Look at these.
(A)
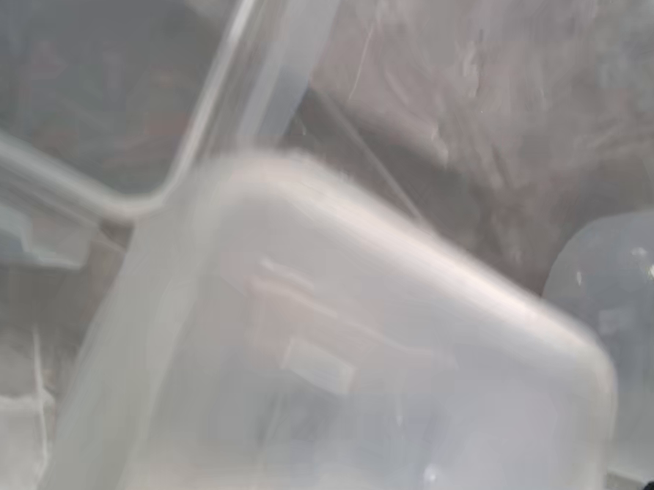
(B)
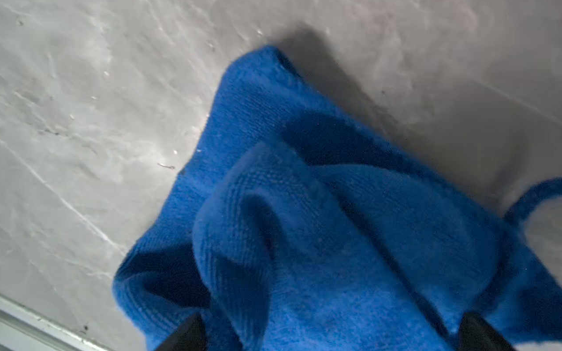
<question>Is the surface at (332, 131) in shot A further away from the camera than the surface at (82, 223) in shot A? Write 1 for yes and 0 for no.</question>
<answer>1</answer>
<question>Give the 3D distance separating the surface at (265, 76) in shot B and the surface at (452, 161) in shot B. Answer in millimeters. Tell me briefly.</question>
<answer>Best guess: 75 mm.</answer>
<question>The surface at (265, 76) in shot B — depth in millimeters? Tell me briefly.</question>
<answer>Roughly 106 mm from the viewpoint.</answer>
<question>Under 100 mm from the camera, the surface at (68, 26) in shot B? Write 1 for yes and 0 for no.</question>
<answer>0</answer>
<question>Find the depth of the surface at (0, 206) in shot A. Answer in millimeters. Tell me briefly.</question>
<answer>153 mm.</answer>
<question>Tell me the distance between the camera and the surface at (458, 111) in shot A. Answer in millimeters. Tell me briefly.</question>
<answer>It's roughly 259 mm from the lens.</answer>
